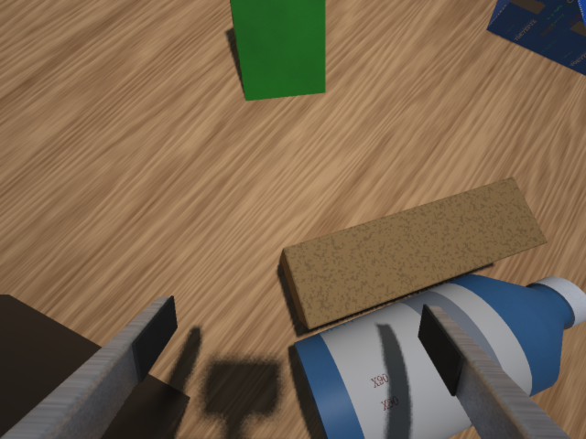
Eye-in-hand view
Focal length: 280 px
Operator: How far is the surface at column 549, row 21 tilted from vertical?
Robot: 0 deg.
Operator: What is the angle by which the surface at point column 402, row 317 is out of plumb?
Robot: 29 deg.
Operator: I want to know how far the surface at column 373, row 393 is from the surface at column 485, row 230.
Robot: 4.6 inches.
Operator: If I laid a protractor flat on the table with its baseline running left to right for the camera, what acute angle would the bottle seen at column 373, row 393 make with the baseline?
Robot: 19 deg.
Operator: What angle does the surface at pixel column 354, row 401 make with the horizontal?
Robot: 14 deg.
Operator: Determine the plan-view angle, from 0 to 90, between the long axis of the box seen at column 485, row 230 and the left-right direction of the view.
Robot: 18 deg.
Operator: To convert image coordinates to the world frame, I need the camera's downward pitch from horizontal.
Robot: 75 deg.
